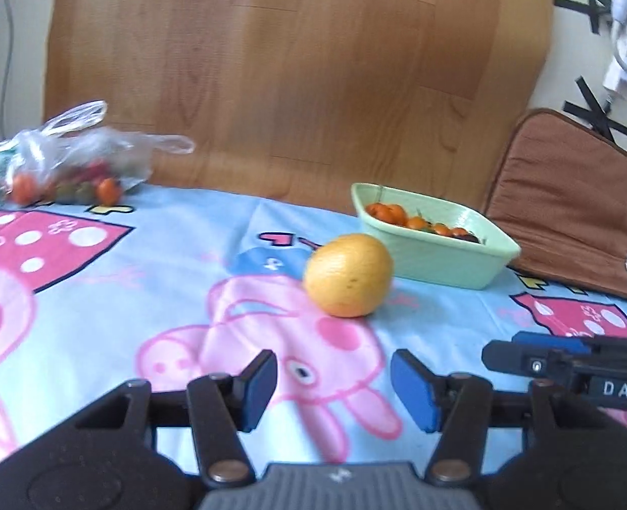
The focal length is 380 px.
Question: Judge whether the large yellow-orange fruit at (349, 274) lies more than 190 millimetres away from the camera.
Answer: yes

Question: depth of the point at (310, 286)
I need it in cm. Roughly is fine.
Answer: 27 centimetres

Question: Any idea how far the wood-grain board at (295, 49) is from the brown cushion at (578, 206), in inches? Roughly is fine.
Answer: 20 inches

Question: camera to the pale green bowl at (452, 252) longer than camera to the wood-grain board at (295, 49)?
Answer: no

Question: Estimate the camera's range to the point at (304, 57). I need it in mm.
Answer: 455 millimetres

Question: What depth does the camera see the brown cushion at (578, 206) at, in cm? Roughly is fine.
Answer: 52 centimetres

